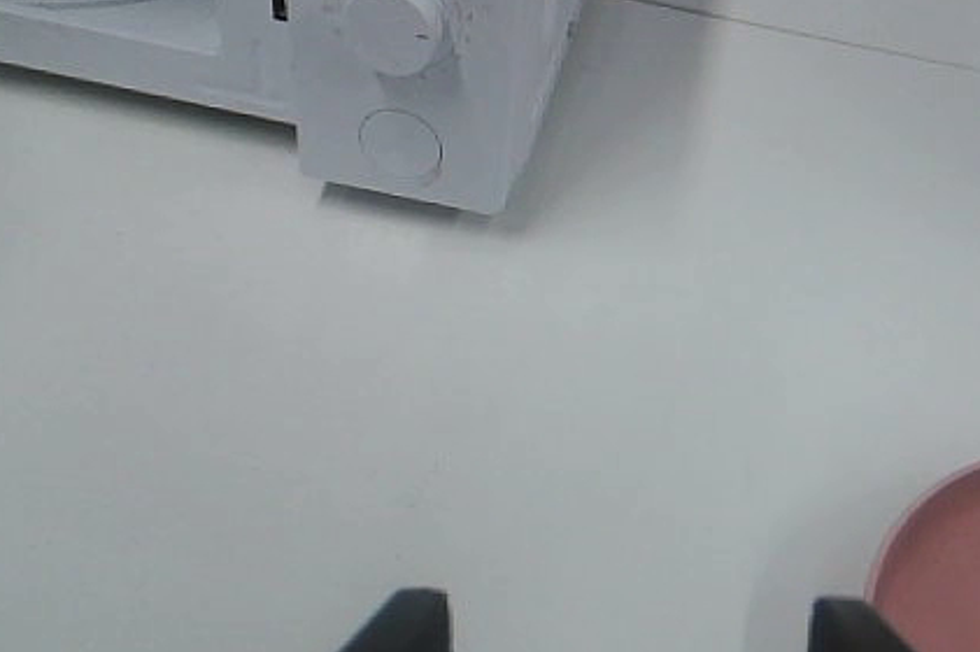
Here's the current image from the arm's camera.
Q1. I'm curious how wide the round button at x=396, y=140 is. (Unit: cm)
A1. 3.5 cm

